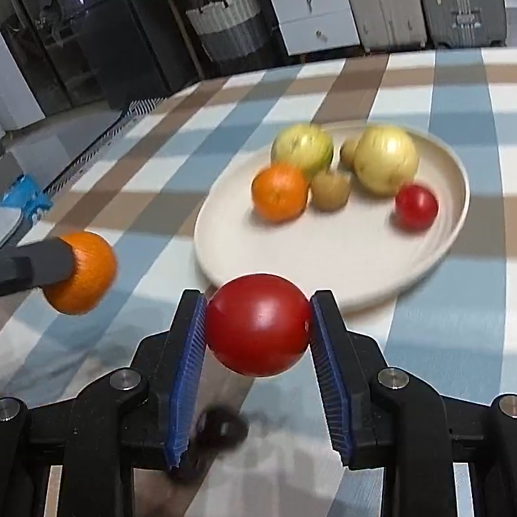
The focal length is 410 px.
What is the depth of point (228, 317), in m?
0.117
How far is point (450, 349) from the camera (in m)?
0.194
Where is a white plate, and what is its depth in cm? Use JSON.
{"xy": [353, 252], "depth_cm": 27.3}
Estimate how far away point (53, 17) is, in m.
2.656
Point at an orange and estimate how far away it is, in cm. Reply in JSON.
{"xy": [91, 279], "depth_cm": 16.7}
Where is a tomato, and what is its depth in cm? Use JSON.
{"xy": [257, 324], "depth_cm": 11.4}
